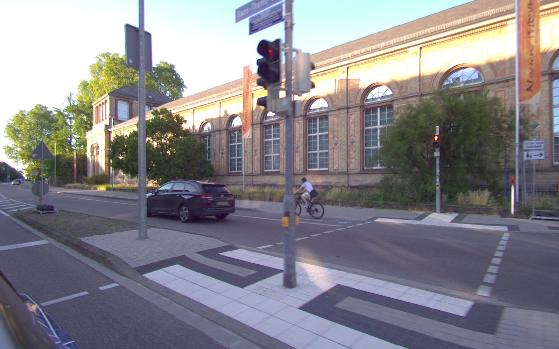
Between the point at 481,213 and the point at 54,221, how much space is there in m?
15.2

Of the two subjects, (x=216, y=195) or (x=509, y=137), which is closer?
(x=216, y=195)

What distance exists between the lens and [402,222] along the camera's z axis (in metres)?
10.5

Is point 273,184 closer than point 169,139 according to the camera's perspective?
Yes

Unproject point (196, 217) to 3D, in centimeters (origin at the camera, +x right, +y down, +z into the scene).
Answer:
(-256, 139, 946)

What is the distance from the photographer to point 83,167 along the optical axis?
59.0 m

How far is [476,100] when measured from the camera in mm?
11627

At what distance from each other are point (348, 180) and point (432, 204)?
347 inches

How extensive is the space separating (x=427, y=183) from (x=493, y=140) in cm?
298

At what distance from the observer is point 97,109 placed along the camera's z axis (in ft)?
190

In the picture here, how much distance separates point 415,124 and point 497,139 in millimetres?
3155

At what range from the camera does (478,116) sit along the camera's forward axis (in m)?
12.0

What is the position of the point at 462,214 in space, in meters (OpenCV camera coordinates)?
(7.39, 1.58, 11.46)

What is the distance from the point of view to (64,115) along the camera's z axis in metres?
69.6

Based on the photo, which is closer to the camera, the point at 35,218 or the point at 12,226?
the point at 12,226

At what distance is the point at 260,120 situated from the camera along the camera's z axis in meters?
27.1

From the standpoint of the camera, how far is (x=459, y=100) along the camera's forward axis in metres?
11.8

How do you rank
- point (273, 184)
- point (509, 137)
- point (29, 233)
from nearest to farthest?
point (29, 233) < point (509, 137) < point (273, 184)

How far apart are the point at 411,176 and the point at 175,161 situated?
817 inches

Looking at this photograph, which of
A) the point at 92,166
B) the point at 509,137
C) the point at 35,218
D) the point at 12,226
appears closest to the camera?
the point at 12,226

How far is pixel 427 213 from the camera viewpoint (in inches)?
474

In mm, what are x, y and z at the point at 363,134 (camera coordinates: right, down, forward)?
(6266, -2690, 20677)

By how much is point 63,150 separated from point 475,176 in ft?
247
